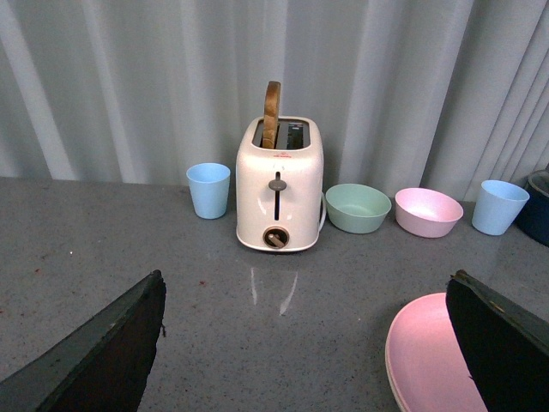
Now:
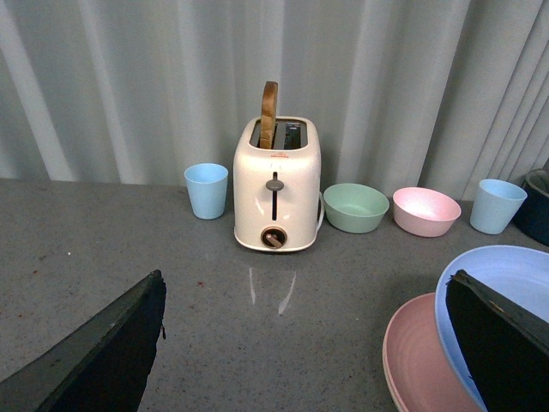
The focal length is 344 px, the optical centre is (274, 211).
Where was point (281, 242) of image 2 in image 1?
[284, 242]
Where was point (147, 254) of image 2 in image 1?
[149, 253]
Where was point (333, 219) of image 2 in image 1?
[335, 219]
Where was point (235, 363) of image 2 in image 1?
[237, 363]
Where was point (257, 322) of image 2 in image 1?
[259, 322]
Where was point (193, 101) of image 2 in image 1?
[195, 101]
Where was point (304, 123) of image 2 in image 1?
[307, 123]
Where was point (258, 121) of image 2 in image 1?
[261, 121]
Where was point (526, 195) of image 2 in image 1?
[528, 196]
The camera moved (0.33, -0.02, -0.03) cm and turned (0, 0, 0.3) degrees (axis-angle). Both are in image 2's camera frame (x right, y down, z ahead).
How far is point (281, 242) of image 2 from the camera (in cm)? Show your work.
Match in image 1: (284, 242)
Lens distortion: small
Without the rotation = (284, 242) rotated by (0, 0, -0.3) degrees = (284, 242)
Shift in x = 284 - 281 = 3 px, too small to triangulate
Depth ≈ 52.5 cm
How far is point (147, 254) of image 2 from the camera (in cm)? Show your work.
Match in image 1: (149, 253)
Lens distortion: small
Without the rotation = (149, 253) rotated by (0, 0, -0.3) degrees = (149, 254)
Shift in x = 149 - 147 = 2 px, too small to triangulate
Depth ≈ 55.3 cm
